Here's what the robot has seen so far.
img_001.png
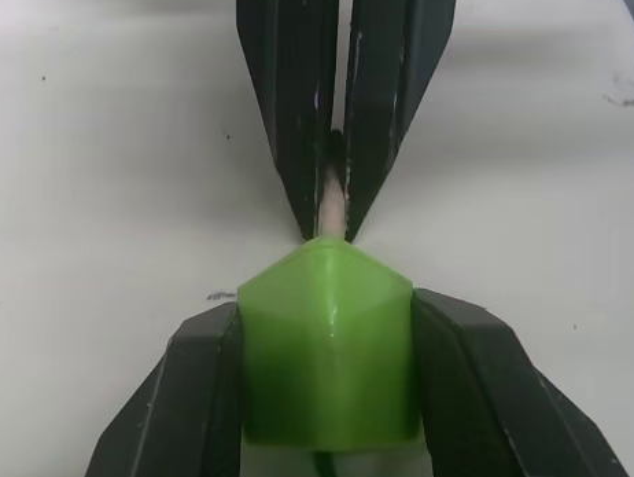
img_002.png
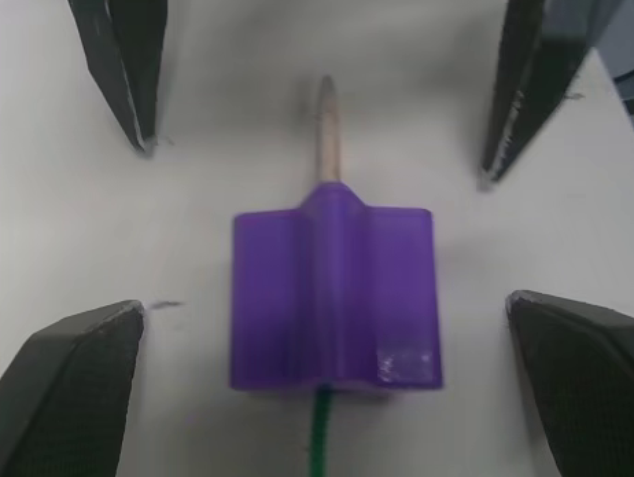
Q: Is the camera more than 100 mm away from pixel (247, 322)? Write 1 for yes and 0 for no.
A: 0
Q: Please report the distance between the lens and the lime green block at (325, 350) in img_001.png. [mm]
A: 79 mm
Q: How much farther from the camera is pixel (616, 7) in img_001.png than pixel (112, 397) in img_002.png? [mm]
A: 56 mm
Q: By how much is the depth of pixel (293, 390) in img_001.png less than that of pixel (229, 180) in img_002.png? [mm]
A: 31 mm
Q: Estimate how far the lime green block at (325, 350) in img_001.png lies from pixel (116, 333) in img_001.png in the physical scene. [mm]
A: 44 mm
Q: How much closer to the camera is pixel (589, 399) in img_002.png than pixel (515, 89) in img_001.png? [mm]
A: 47 mm
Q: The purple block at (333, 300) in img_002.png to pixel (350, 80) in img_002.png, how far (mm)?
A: 62 mm
